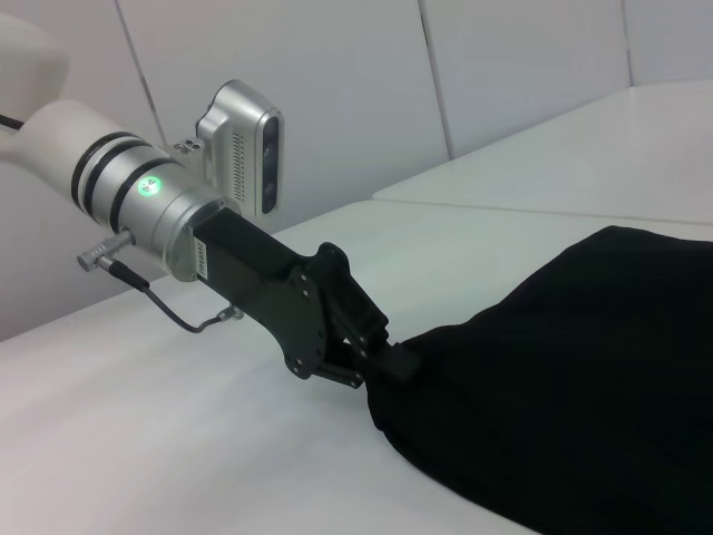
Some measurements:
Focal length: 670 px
As far as I can tell, pixel (594,415) is 13 in from the camera.
For pixel (618,21) versus pixel (670,391), closer to the camera is pixel (670,391).
The depth of pixel (570,86) exceeds that of pixel (564,139) by 7 in.
Between pixel (304,250) and pixel (456,459), the object deeper in the scene is pixel (304,250).
The distance of pixel (618,21) from pixel (564,139) is about 13 in.
